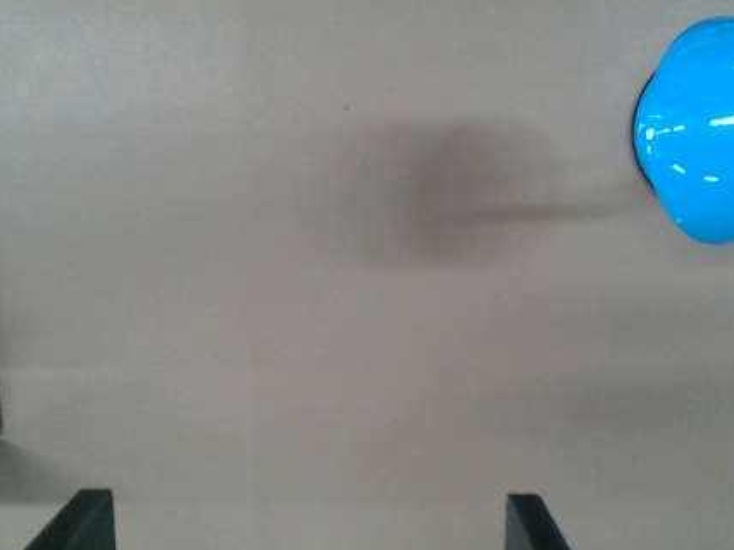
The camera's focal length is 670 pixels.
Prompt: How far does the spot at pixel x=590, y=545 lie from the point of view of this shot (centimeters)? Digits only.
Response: 63.1

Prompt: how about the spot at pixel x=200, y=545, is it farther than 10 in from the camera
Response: yep

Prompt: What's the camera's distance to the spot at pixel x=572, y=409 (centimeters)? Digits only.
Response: 60.6

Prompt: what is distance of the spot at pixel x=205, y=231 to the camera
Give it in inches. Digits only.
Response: 22.7

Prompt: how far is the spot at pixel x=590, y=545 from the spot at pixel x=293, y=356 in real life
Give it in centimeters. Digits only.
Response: 33.2

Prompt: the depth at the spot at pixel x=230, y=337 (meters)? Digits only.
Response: 0.593

